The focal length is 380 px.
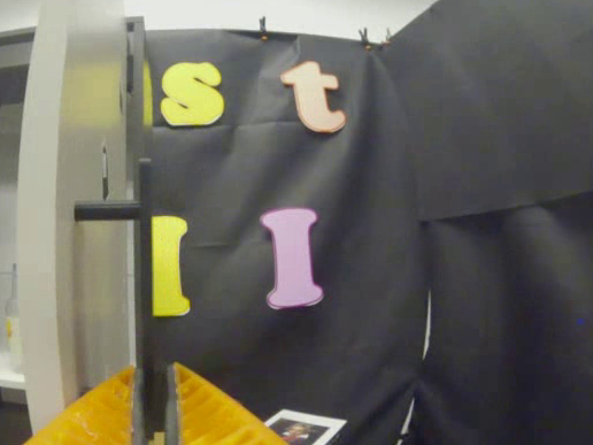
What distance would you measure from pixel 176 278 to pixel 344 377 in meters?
0.559

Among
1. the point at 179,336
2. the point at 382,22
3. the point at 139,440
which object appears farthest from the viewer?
the point at 382,22

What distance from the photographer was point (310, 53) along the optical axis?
3.627 feet

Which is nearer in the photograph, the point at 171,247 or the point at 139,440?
the point at 139,440

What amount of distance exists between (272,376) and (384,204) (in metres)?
0.595

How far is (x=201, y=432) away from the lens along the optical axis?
0.286ft

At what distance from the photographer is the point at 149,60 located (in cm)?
96.0

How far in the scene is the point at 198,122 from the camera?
96.6 centimetres

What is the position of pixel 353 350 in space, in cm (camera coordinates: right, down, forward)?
(17.8, 37.8, 94.8)

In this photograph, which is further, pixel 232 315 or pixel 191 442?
pixel 232 315

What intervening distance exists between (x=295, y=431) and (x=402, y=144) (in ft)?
2.863

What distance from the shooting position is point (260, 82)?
3.479 feet

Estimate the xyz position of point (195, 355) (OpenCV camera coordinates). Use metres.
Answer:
(-0.240, 0.397, 0.880)

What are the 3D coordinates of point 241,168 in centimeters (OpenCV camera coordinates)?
(-14.3, -16.5, 98.2)

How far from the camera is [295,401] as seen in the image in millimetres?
918

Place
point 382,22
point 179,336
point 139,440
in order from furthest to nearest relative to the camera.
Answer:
point 382,22 → point 179,336 → point 139,440

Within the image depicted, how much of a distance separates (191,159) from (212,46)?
1.482 ft

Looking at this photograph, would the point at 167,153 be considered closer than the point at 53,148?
No

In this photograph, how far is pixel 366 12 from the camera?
48.22 inches

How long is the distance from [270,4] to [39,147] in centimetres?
135.3

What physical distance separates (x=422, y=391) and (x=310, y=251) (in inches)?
22.59

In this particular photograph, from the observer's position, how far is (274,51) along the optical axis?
1.100 m

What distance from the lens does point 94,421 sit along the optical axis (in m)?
0.084
